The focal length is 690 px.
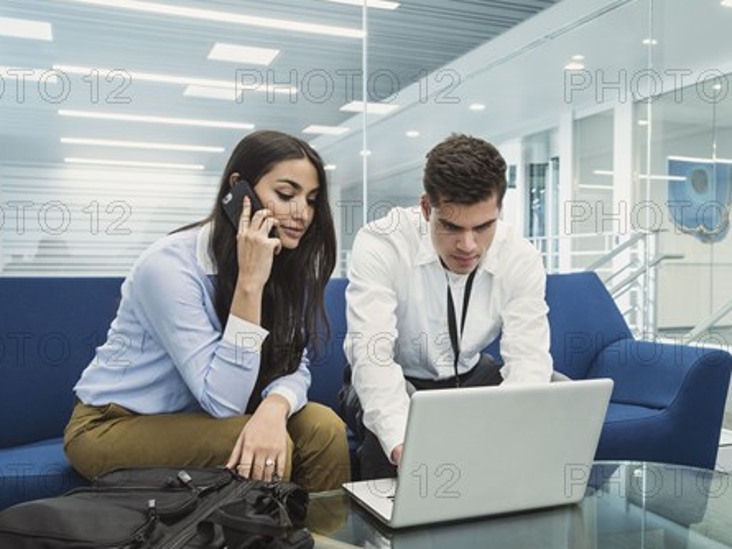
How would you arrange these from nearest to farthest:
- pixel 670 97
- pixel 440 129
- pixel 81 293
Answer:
pixel 81 293
pixel 440 129
pixel 670 97

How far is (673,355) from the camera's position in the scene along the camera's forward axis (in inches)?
103

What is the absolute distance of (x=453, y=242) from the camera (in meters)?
1.91

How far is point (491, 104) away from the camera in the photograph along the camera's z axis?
14.4ft

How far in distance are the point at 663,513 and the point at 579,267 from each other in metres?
3.72

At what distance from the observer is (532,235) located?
480 centimetres

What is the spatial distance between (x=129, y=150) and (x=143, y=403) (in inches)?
69.9

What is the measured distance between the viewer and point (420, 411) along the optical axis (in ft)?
3.63

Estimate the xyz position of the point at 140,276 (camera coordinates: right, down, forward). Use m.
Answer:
(-0.54, 0.01, 1.70)

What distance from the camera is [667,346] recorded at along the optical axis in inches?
106

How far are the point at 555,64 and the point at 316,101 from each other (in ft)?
7.05

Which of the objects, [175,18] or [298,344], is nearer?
[298,344]

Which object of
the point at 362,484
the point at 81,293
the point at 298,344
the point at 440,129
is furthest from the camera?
the point at 440,129

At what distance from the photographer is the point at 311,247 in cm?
191

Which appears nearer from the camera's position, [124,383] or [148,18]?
[124,383]

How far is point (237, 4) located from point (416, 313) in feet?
6.64

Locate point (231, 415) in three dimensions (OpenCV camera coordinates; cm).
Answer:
(-33, 34, 170)

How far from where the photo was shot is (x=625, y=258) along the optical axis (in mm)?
4349

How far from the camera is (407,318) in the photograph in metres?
2.15

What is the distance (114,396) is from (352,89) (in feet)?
7.60

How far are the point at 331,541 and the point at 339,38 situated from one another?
2.87 meters

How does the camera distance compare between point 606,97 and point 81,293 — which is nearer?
point 81,293

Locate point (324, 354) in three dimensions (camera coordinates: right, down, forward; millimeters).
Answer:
(-152, 299, 2587)
